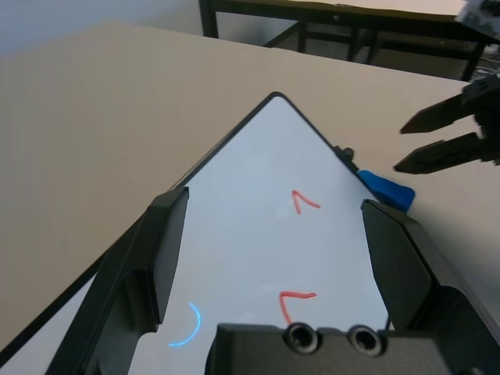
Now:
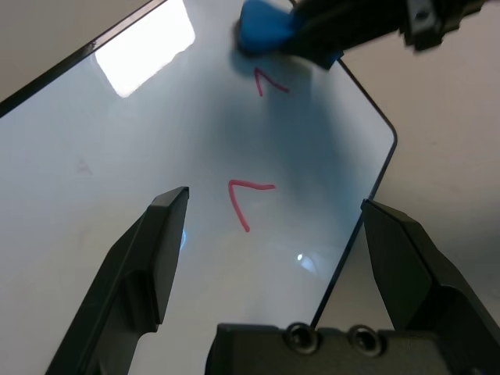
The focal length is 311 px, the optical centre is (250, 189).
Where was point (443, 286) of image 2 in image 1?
on the gripper
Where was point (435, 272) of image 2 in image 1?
on the gripper
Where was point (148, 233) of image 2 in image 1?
on the gripper
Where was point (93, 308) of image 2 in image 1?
on the gripper
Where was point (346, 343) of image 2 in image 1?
on the gripper
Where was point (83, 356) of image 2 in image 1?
on the gripper
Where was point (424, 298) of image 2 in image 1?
on the gripper
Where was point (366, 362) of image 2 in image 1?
on the gripper
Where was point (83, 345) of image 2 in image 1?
on the gripper
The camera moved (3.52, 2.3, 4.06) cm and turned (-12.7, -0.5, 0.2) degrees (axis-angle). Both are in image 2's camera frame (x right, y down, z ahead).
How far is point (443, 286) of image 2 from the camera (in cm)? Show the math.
In image 1: it moves with the camera, so can't triangulate
Depth by eye ≈ 7.6 cm
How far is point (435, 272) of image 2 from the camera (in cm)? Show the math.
In image 1: it moves with the camera, so can't triangulate
Depth by eye ≈ 8.0 cm
